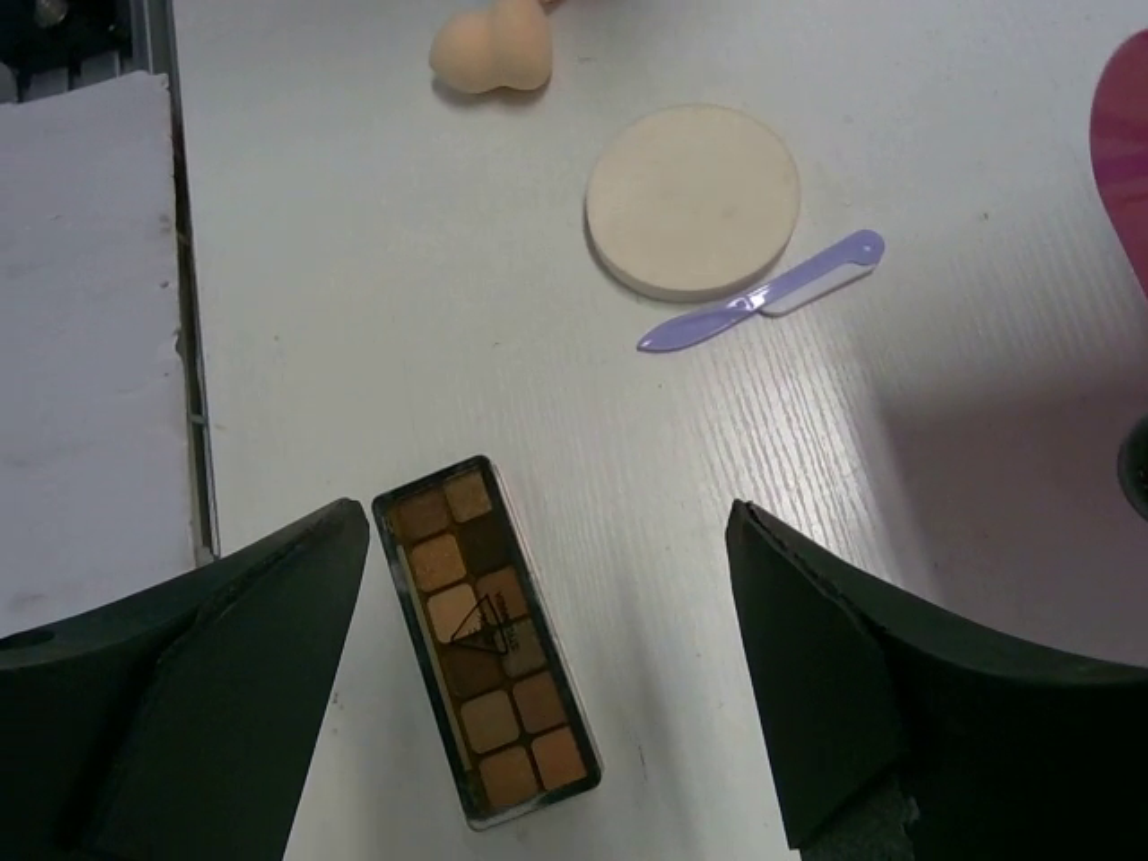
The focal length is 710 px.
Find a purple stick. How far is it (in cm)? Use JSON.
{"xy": [761, 302], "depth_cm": 28.4}
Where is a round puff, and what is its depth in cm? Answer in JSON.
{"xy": [693, 196], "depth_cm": 29.1}
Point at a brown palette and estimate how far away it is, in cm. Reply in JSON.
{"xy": [481, 664], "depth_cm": 26.6}
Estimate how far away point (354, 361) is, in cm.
30.9
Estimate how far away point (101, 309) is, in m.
0.33
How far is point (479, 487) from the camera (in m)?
0.28
